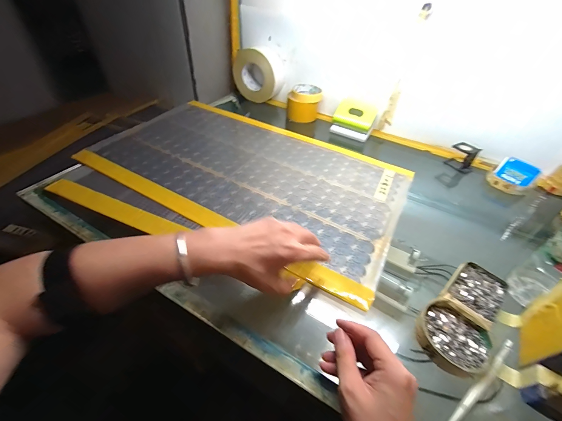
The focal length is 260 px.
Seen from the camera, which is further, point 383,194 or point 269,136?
point 269,136

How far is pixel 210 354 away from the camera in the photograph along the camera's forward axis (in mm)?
565

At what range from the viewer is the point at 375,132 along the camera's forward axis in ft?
2.362

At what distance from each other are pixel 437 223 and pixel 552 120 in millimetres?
338

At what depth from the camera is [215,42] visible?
969mm

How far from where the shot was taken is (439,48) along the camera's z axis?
0.648 m

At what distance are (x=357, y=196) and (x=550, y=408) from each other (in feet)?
1.168

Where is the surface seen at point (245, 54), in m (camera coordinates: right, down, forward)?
(-0.101, -0.445, 0.744)

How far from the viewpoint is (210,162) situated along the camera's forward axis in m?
0.566

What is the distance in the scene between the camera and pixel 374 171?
0.573m

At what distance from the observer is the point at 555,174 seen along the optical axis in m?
0.567

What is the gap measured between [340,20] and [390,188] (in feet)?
1.530

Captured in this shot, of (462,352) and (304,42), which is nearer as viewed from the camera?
(462,352)

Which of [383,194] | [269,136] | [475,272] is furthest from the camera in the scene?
[269,136]

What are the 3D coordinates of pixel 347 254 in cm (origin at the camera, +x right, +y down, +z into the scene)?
(10.3, 6.8, 40.7)

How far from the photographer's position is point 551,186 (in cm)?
57.1

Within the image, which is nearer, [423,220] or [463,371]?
[463,371]

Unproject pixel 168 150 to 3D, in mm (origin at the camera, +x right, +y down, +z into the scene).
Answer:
(-254, -135, 589)

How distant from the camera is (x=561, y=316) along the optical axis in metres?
0.288

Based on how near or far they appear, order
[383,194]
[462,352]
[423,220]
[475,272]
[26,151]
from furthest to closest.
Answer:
[26,151]
[423,220]
[383,194]
[475,272]
[462,352]

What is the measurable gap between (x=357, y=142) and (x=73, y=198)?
65.0cm

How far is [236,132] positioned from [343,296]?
0.478 meters

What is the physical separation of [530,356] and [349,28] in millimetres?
750
